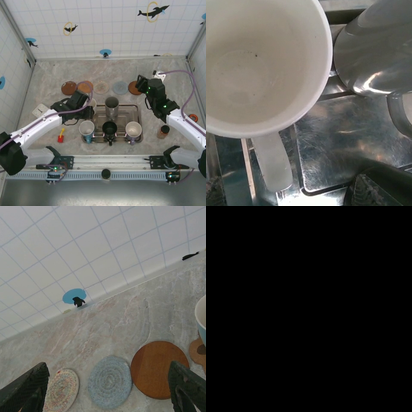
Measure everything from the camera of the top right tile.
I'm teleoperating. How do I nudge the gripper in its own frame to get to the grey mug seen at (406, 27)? 0.066 m to the right, 0.053 m up and 0.067 m forward
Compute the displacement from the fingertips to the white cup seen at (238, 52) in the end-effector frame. 0.040 m to the left, 0.024 m up and 0.120 m forward
